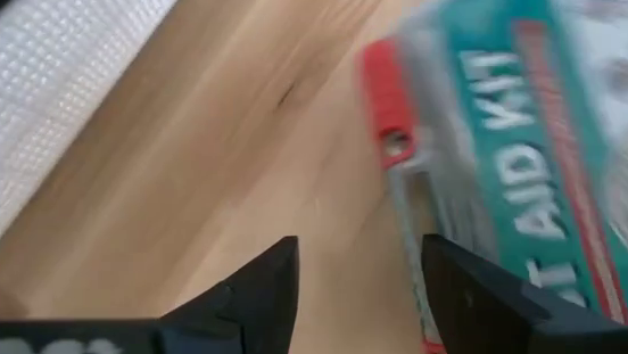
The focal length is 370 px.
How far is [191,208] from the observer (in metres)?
0.14

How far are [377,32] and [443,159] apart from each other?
6.7 cm

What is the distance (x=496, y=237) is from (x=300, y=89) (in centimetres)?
8.6

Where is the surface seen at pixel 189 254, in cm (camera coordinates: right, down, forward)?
(-4.5, 2.8, 13.4)

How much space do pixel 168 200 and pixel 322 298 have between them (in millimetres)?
66

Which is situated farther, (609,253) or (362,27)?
(362,27)

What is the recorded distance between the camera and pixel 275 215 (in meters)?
0.13

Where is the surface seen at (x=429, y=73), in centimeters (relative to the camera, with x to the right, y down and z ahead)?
(3.1, -2.8, 10.0)

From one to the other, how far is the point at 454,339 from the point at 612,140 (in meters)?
0.06

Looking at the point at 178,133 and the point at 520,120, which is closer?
the point at 520,120

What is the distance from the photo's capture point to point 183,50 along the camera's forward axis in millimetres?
145

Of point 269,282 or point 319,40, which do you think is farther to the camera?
point 319,40

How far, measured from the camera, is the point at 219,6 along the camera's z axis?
14.7cm

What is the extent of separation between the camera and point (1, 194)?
117 mm

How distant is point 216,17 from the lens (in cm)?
14.6

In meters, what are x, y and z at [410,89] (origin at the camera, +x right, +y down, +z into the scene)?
(0.027, -0.024, 0.103)

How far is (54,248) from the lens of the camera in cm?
13.8

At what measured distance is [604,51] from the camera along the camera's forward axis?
0.280ft

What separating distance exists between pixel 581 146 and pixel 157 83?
5.51 inches

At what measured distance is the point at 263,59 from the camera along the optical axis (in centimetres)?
14.3
